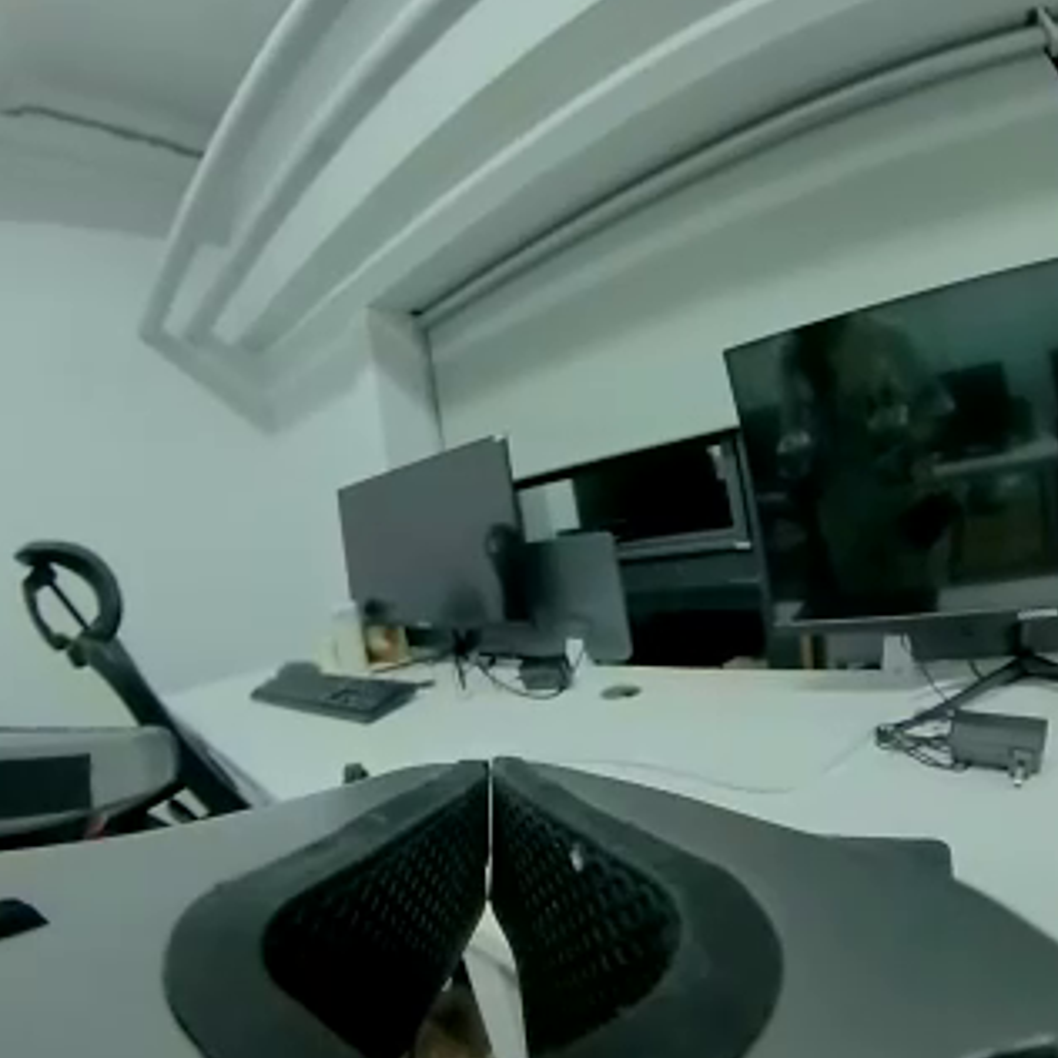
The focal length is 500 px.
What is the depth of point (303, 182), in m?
1.083
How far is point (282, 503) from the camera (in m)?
1.870
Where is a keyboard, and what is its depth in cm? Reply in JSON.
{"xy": [336, 698], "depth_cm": 88.7}
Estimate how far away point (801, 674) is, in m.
0.655
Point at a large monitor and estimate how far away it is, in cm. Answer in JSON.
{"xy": [433, 530], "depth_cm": 101.9}
